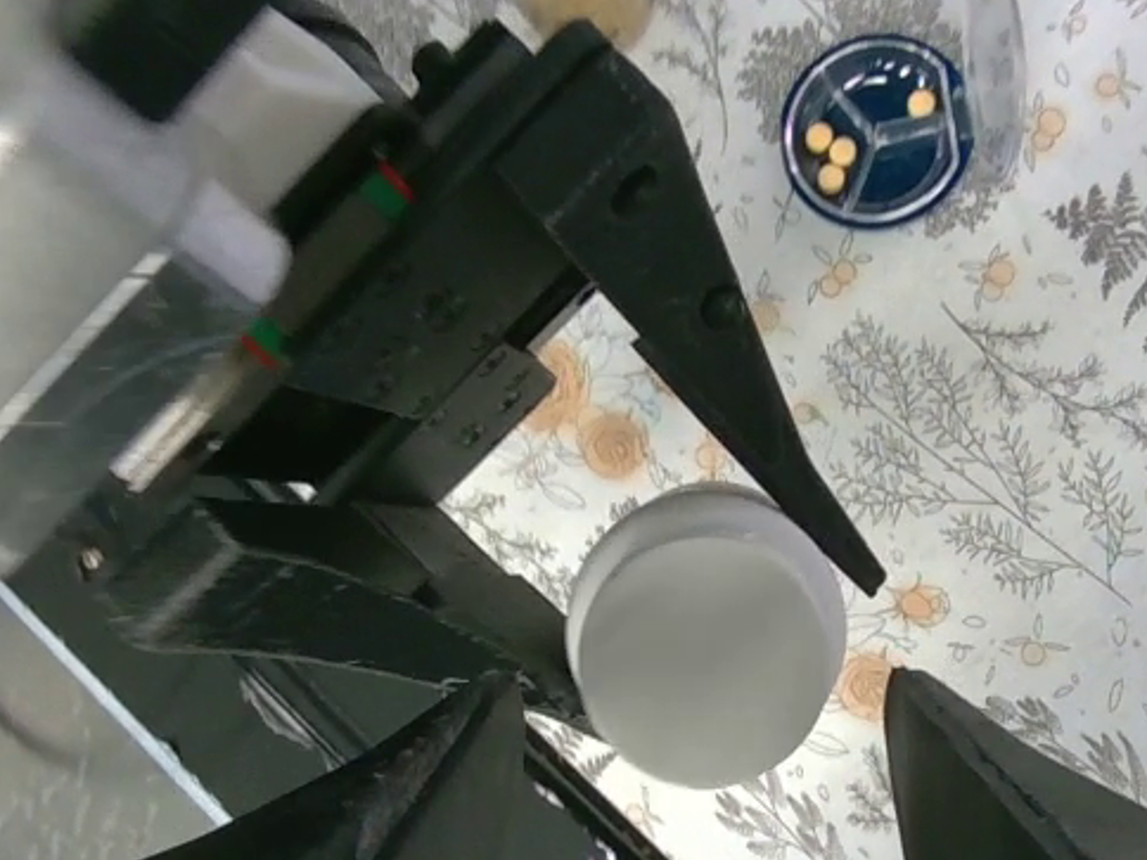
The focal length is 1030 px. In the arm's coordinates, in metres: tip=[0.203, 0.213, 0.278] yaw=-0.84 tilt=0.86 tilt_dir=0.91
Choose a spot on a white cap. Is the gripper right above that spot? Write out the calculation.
White cap: at (707, 598)
Where the gripper would land: (709, 676)
Gap right in the image ≈ -0.001 m
Gap up in the image ≈ 0.011 m
Image right, in the arm's axes = (cos(yaw), sin(yaw)) = (cos(-0.84), sin(-0.84)) = (0.667, -0.745)
Image up, in the arm's axes = (-sin(yaw), cos(yaw)) = (0.745, 0.667)
Move = gap right × image right + gap up × image up = -0.001 × (0.667, -0.745) + 0.011 × (0.745, 0.667) = (0.008, 0.008) m
Goal = tip + move = (0.203, 0.213) + (0.008, 0.008) = (0.211, 0.221) m
Distance to move = √(0.008² + 0.008²) = 0.011 m
Lined up (within 0.02 m)? 0.011 < 0.02, so yes
